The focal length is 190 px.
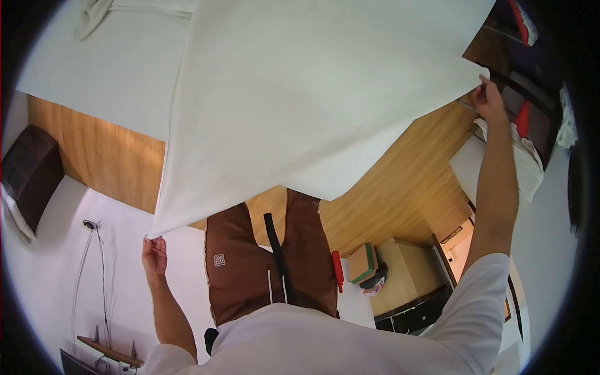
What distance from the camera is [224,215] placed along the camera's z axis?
512mm

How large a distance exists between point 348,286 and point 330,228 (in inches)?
32.84

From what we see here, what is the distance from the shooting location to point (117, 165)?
2.822 feet

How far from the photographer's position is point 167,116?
0.918 ft

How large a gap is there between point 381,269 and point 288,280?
1755 mm

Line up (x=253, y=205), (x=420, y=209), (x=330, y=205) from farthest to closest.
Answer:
(x=420, y=209)
(x=330, y=205)
(x=253, y=205)

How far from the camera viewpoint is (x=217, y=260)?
1.444 ft

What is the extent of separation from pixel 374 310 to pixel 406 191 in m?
1.333

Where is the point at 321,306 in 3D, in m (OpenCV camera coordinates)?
(0.080, 0.307, 0.428)

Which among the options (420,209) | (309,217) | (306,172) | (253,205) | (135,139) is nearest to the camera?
(306,172)

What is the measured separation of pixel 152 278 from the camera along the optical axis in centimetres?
38.6

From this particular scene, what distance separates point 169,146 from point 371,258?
75.00 inches

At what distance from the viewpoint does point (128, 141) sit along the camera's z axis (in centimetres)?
76.5

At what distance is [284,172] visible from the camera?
39.7cm

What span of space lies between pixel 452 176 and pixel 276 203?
177.5 cm

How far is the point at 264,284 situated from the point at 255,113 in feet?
1.217

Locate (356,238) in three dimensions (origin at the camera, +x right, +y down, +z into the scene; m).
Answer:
(0.649, 0.481, 1.780)

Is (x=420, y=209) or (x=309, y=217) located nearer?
(x=309, y=217)

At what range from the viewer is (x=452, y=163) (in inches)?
50.49

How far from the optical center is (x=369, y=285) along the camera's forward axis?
1784 mm

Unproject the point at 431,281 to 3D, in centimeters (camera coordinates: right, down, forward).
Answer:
(169.0, 110.7, 163.6)

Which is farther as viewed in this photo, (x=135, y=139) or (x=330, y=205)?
(x=330, y=205)

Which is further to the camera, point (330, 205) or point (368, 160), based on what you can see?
point (330, 205)
